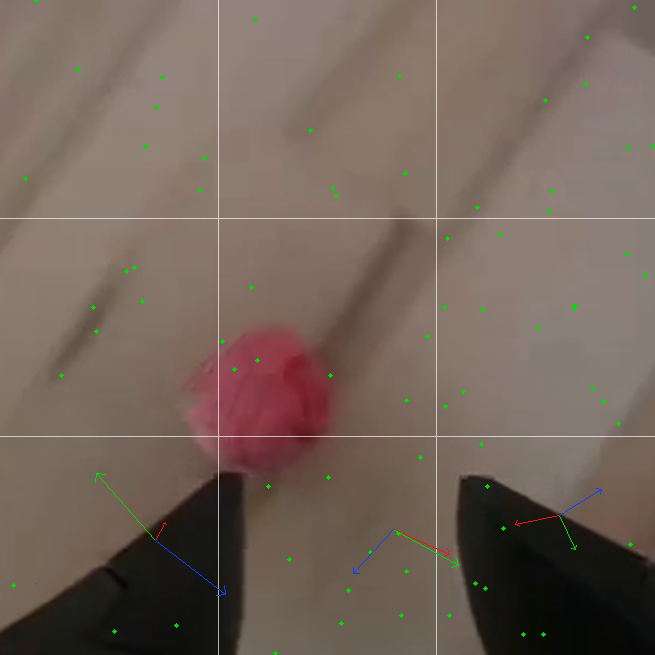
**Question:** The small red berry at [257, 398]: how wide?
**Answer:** 26 mm

